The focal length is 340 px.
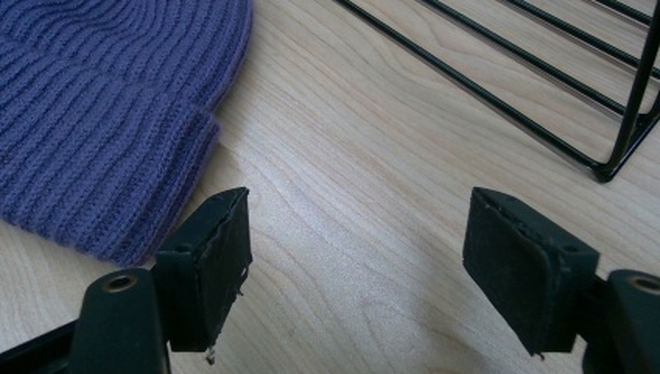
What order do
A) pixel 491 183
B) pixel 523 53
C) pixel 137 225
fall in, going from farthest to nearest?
pixel 523 53 > pixel 491 183 > pixel 137 225

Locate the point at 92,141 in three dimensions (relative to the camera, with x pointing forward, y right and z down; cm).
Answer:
(11.5, -8.1, -1.6)

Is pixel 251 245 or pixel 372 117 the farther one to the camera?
pixel 372 117

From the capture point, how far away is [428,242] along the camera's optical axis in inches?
4.81

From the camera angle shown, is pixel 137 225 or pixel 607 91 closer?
pixel 137 225

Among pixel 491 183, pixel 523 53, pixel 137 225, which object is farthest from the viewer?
pixel 523 53

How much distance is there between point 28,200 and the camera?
0.353 ft

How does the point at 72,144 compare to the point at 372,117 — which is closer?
the point at 72,144

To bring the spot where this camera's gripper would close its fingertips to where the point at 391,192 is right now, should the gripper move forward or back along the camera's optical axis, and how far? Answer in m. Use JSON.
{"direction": "forward", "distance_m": 0.019}

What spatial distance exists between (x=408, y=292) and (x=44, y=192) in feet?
0.405

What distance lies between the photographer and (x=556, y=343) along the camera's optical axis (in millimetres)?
67

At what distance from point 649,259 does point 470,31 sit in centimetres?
12.2

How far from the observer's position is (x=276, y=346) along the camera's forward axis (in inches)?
4.27

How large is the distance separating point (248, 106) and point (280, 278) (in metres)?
0.078

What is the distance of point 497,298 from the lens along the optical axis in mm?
81

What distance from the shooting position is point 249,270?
11.9 cm

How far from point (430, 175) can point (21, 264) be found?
156 millimetres

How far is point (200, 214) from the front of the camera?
0.262 ft

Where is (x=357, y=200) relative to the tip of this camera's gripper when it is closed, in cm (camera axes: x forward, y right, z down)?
(1.8, 0.2, -0.1)

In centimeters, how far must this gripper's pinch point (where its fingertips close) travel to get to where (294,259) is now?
3.0

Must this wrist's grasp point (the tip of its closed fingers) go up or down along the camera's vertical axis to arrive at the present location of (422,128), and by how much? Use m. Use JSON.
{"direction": "up", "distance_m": 0.031}

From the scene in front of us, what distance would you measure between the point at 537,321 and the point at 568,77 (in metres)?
0.131

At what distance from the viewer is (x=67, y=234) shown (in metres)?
0.105

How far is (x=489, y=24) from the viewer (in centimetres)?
17.1

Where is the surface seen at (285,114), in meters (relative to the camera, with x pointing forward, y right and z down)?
(0.149, -0.019, -0.032)

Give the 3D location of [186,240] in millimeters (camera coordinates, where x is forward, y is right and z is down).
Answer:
(68, -29, 11)
